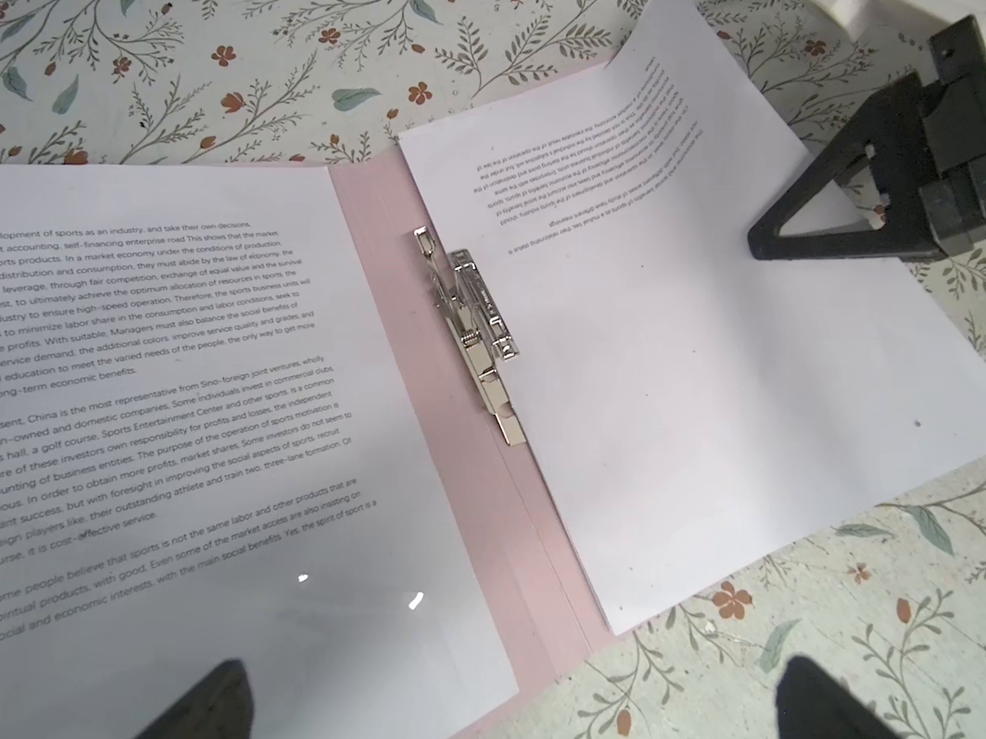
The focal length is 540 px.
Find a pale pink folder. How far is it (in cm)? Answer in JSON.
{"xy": [540, 599], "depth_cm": 27.0}
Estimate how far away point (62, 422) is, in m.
0.225
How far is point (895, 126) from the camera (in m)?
0.223
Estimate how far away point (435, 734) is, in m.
0.227
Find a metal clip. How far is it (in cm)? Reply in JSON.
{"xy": [477, 326], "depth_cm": 30.6}
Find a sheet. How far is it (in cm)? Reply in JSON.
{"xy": [736, 398], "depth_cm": 30.1}
